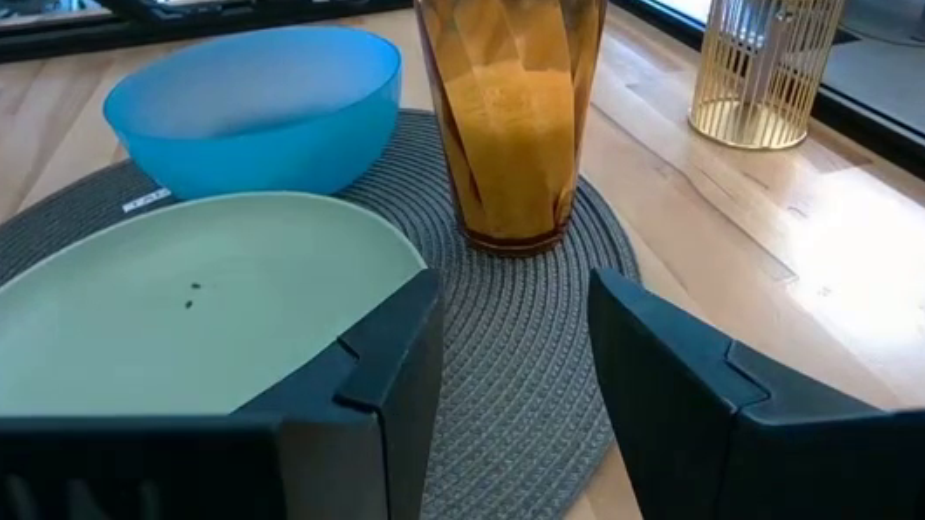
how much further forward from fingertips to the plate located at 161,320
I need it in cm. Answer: Looks like 13.4 centimeters.
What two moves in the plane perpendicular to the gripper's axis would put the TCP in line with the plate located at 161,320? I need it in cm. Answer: Move 16.1 centimeters to the left and 8.7 centimeters down.
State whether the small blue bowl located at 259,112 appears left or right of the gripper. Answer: Left, that's it.
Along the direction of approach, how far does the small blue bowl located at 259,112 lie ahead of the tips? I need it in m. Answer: 0.328 meters from the fingertips.
